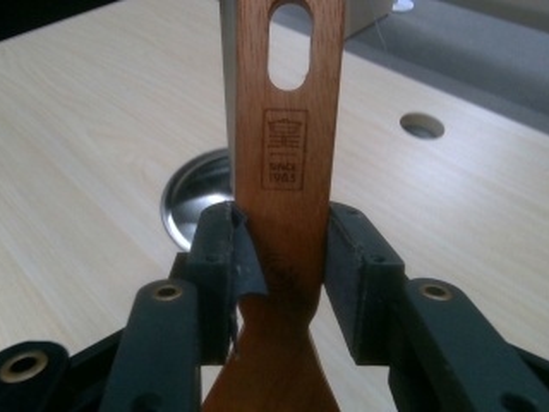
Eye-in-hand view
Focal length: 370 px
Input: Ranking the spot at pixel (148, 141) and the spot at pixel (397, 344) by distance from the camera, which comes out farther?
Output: the spot at pixel (148, 141)
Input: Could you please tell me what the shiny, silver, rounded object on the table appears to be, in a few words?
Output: A metal bowl or dish
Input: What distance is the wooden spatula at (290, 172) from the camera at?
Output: roughly 8.9 cm
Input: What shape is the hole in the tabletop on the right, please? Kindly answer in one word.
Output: Round
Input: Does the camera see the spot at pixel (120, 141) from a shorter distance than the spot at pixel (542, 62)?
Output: yes
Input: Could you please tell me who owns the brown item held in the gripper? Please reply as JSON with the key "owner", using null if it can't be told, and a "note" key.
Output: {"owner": null, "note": "The photo does not show who owns it."}
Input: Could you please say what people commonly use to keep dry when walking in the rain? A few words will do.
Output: An umbrella or raincoat
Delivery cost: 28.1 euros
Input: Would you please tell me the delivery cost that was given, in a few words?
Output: 28.1 euros
